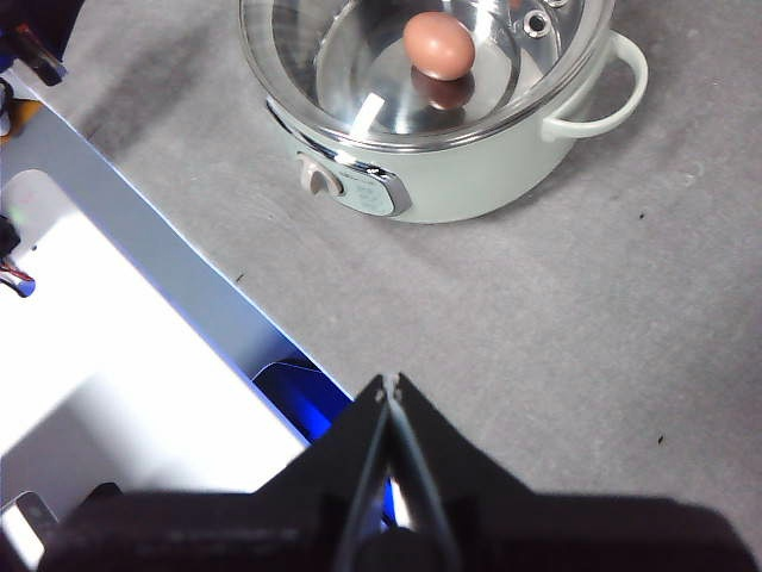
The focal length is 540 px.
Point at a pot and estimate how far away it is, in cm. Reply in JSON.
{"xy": [464, 179], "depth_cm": 35.1}
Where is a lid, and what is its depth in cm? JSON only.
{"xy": [357, 48], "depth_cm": 45.4}
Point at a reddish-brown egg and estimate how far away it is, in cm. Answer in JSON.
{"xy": [437, 44], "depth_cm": 38.3}
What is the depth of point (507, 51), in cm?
42.9
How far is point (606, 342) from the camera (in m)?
0.399
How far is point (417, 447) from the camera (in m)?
0.092
